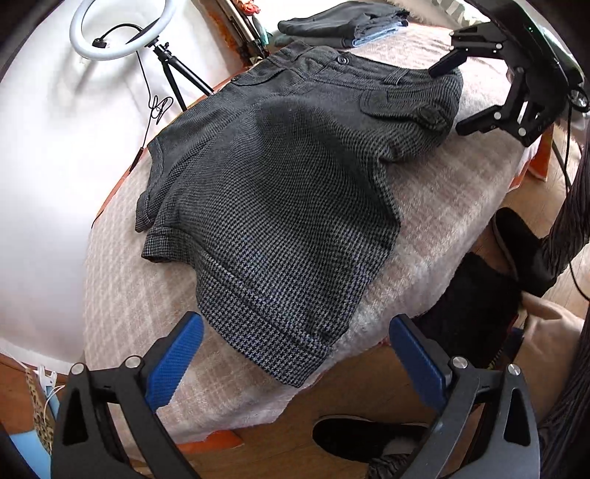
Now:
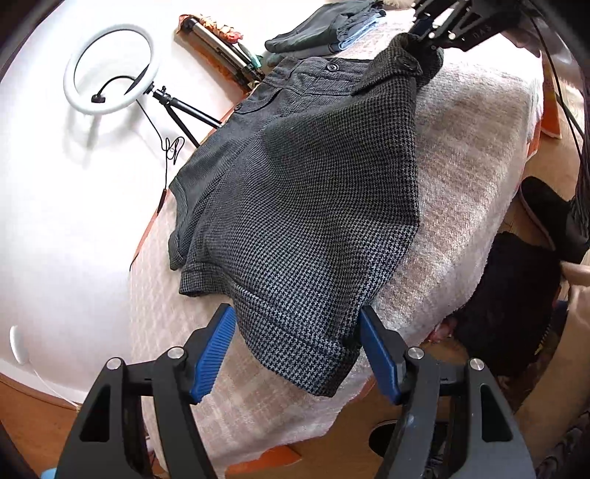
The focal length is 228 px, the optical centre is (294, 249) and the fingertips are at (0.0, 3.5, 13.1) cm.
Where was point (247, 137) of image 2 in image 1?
[240, 108]
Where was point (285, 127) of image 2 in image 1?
[283, 107]
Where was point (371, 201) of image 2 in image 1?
[356, 196]
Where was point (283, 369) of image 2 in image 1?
[253, 354]
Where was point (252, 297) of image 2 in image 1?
[226, 274]
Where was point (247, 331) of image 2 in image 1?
[215, 309]
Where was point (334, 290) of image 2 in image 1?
[310, 278]
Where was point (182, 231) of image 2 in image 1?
[154, 192]
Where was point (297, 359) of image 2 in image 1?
[268, 345]
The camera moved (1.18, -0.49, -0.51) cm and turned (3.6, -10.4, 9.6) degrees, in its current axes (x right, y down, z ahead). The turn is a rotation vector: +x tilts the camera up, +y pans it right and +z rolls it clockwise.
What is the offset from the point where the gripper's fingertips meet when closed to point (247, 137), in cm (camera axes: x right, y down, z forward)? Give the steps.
In image 1: (240, 108)
Lens distortion: too large to triangulate
Estimated depth ≈ 25.6 cm
Right of the camera ≈ -5.9 cm
Down from the camera ≈ -14.1 cm
From the fingertips = (right, down, depth) − fingertips = (-5.9, -14.1, 25.6) − (0.0, 3.5, 13.1) = (-5.9, -17.6, 12.5) cm
Between the fingers? no
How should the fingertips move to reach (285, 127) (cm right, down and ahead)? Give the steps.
In image 1: (283, 107)
Lens distortion: too large to triangulate
Estimated depth ≈ 18.7 cm
Right of the camera ≈ -0.8 cm
Down from the camera ≈ -11.2 cm
From the fingertips = (right, down, depth) − fingertips = (-0.8, -11.2, 18.7) − (0.0, 3.5, 13.1) = (-0.8, -14.7, 5.6) cm
Between the fingers? no
